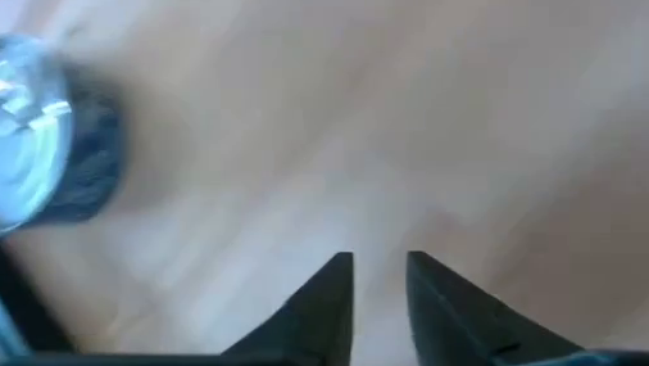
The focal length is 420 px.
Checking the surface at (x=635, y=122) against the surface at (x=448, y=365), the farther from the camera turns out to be the surface at (x=635, y=122).
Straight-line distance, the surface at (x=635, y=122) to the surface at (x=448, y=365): 10.9 centimeters.
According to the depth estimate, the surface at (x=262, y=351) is 5.8 centimeters from the camera.
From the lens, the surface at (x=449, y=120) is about 15.0 centimeters away.
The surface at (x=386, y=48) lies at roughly 16.0 centimeters from the camera.
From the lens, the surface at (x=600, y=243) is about 13.1 centimeters away.
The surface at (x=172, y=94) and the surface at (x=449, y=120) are 12.5 centimeters apart.
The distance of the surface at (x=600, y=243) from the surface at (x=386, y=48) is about 10.2 centimeters.
